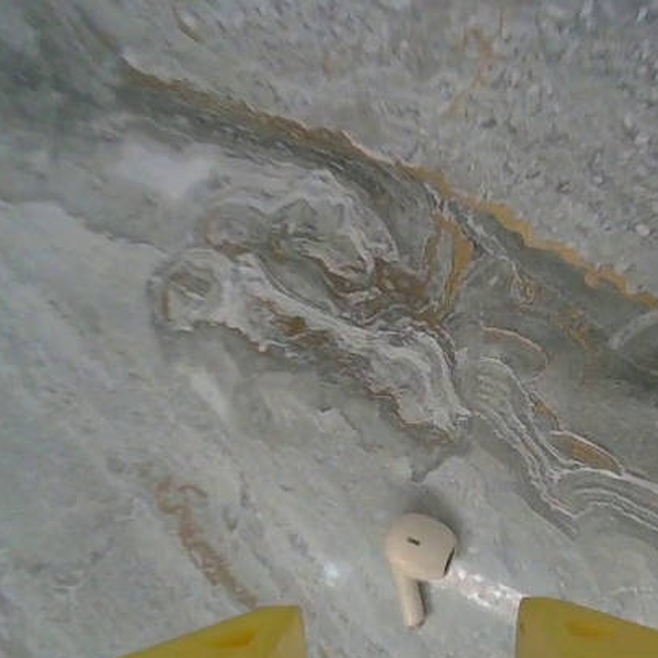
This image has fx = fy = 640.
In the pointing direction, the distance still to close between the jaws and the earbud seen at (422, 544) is 0.05 metres.
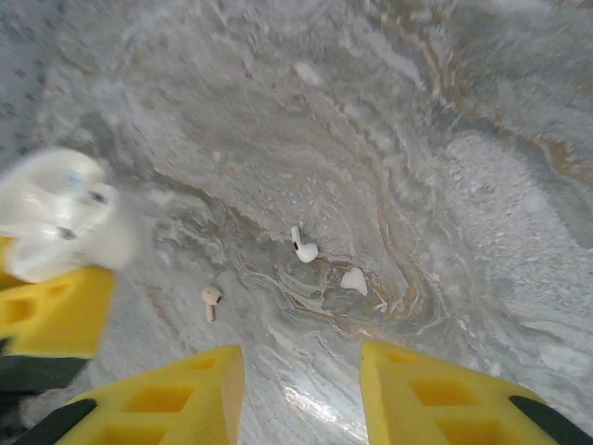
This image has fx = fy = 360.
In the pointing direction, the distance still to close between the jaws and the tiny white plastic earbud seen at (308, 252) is 0.17 metres.
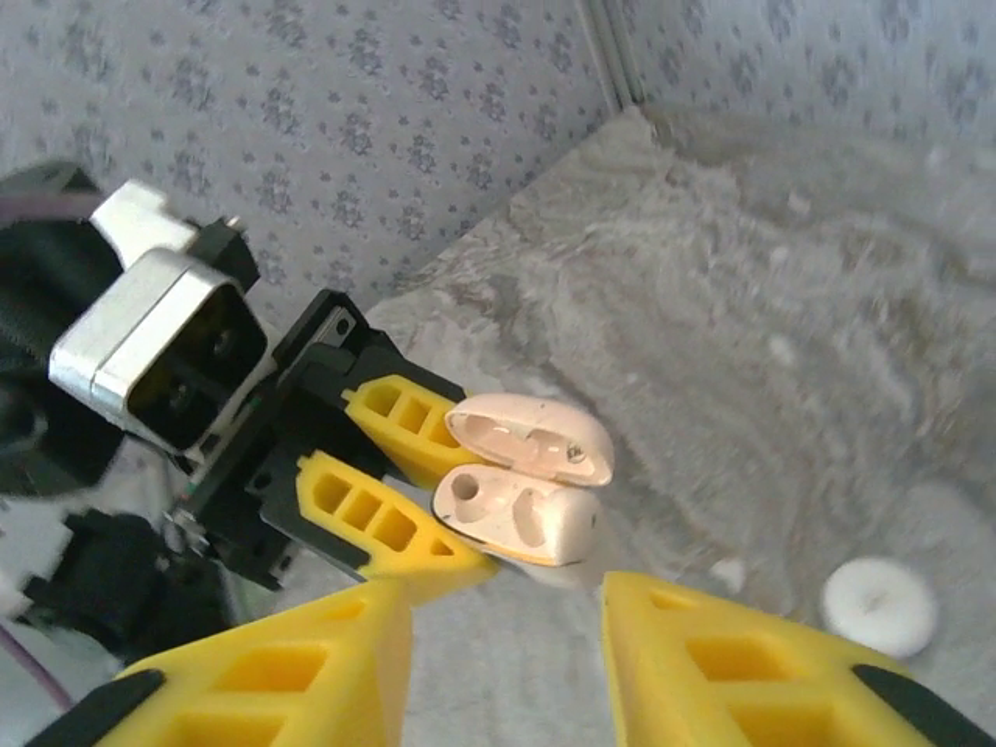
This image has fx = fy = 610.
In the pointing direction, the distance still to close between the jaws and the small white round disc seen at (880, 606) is 0.15 metres.
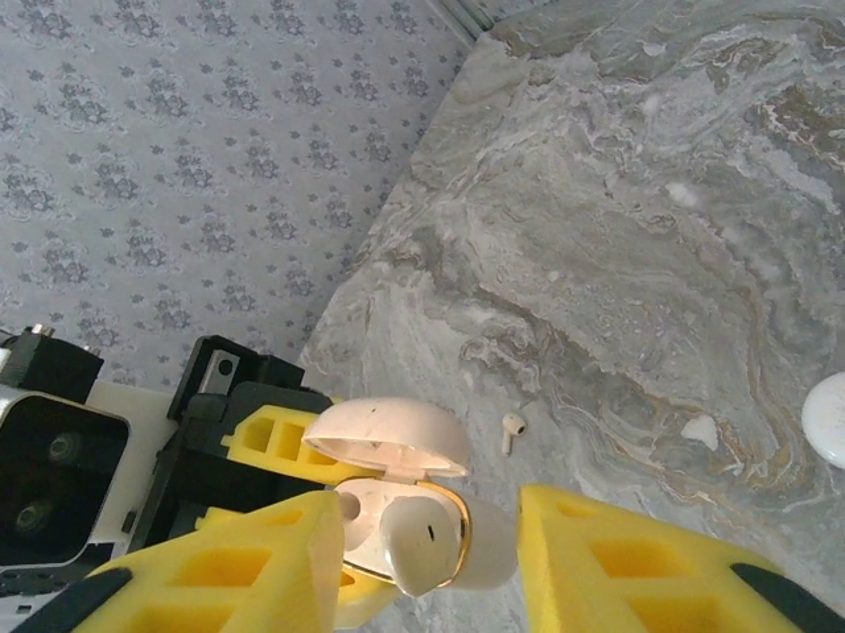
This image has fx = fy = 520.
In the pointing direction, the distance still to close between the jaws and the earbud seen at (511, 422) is 0.25 metres.
